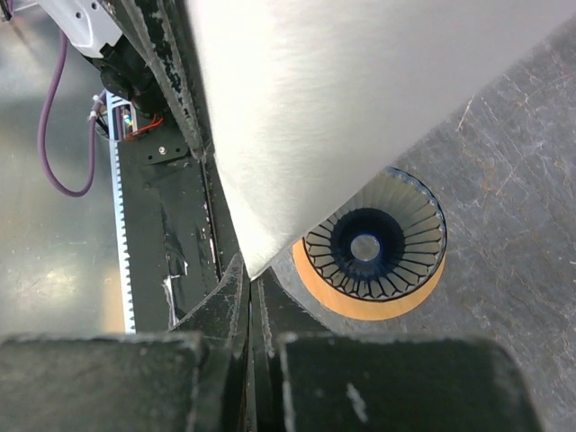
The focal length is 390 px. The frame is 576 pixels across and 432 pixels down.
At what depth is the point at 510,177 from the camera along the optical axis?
46.6 cm

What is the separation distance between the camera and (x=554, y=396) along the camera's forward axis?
1.334ft

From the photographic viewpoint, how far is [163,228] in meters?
0.494

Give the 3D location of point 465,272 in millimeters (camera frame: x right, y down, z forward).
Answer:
(196, 62, 445)

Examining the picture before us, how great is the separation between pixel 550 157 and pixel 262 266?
477mm

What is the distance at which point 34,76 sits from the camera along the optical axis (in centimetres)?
58.8

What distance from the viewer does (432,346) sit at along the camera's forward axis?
3.5cm

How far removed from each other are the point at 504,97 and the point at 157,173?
44.8cm

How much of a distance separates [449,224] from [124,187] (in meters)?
0.415

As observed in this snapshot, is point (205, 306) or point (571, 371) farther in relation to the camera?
point (571, 371)

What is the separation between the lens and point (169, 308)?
1.528 ft

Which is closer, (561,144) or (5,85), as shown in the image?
(561,144)

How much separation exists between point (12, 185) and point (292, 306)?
61.0 centimetres

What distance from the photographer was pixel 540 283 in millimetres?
434

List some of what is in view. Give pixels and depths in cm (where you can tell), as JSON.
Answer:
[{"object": "filter", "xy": [326, 99]}, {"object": "dripper", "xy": [375, 238], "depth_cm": 33.8}]

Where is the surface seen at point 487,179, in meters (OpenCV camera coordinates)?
(0.230, -0.042, 0.469)

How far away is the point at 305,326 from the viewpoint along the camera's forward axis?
0.267ft

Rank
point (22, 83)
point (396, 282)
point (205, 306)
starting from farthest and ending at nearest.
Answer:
point (22, 83), point (396, 282), point (205, 306)
